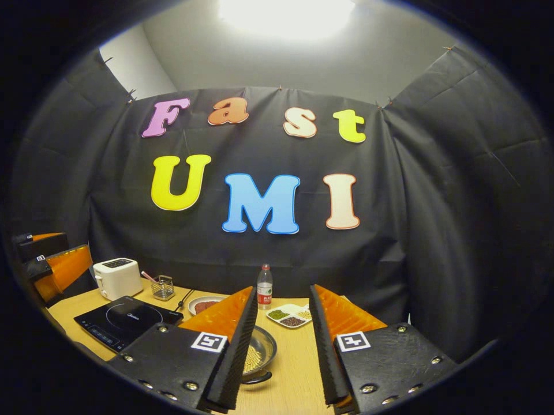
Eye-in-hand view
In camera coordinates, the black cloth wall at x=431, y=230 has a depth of 53.2 cm.
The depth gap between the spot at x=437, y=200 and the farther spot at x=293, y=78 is 117.6 cm.
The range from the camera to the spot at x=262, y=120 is 88.5 cm.
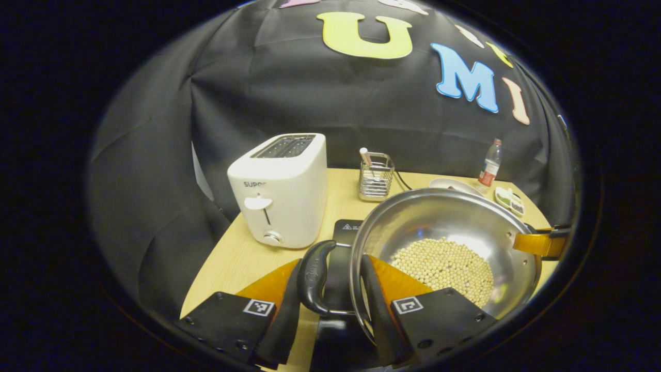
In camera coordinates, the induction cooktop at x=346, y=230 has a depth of 27.4 cm.
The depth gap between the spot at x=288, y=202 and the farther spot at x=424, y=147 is 29.2 cm.
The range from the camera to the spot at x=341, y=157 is 55.9 cm.
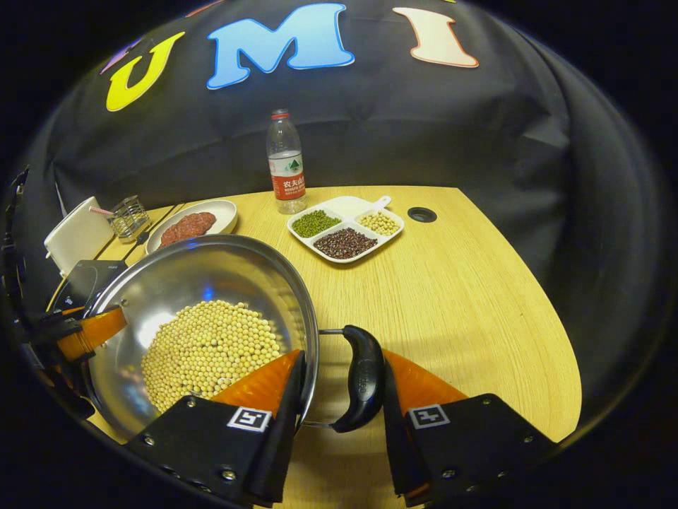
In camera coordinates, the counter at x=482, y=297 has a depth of 23.6 cm.
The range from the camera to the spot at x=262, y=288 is 20.1 cm.
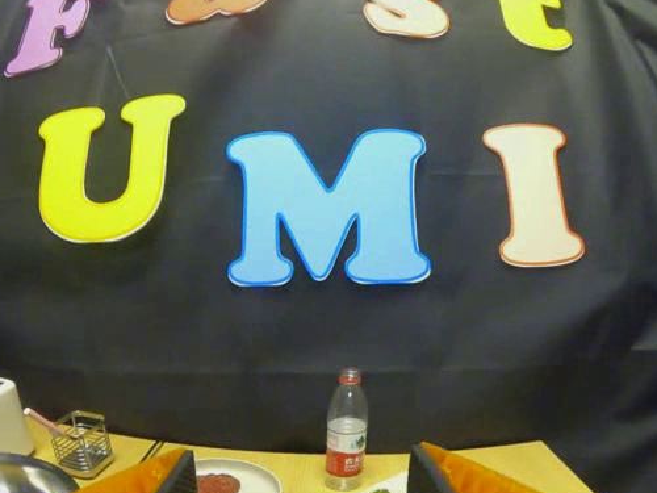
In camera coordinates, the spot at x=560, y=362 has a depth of 64.6 cm.
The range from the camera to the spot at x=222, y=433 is 66.9 cm.
